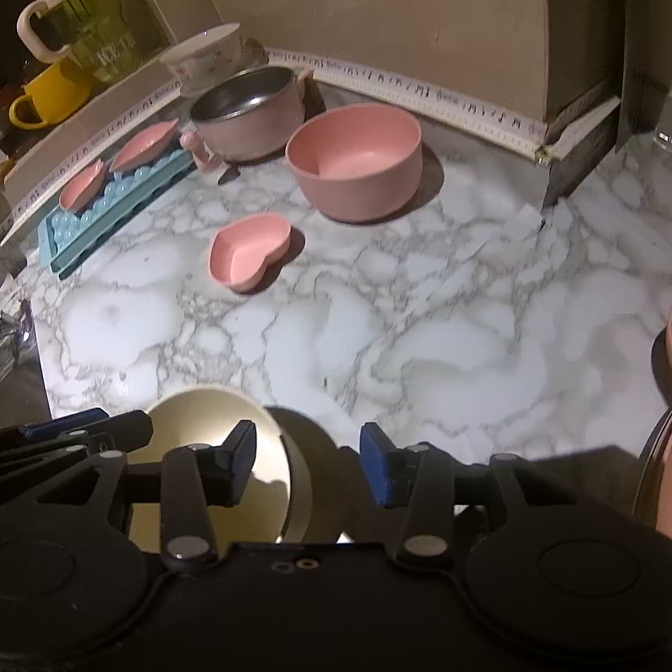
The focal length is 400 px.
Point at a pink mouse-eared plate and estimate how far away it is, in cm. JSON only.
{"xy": [87, 184], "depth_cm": 42.4}
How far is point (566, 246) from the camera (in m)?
0.255
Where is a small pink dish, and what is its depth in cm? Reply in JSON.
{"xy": [252, 243], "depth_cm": 33.9}
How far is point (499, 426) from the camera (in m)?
0.212
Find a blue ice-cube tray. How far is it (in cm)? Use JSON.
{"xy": [68, 238], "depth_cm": 42.6}
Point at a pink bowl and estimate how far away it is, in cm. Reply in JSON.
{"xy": [354, 160], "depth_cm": 35.2}
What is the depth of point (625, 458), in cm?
17.5
